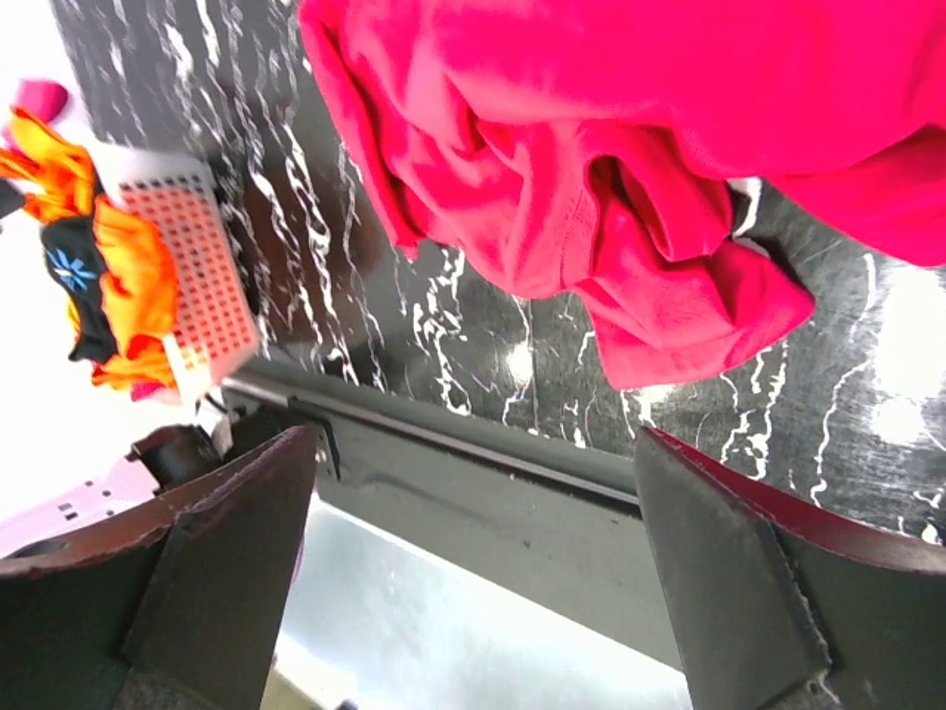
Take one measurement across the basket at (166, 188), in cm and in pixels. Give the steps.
True span ~ 20.7 cm
Edges: (146, 152), (228, 375)
Span in the image = sqrt((228 - 146)**2 + (375 - 152)**2) = 238 px
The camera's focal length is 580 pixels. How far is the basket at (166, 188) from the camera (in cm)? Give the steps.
Depth = focal length * true span / span in the image = 580 * 20.7 / 238 = 50.4 cm
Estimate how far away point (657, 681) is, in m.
0.422
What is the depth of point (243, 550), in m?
0.104
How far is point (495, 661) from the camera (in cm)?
54.5
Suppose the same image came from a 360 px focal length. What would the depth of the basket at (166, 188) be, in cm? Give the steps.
Depth = focal length * true span / span in the image = 360 * 20.7 / 238 = 31.3 cm
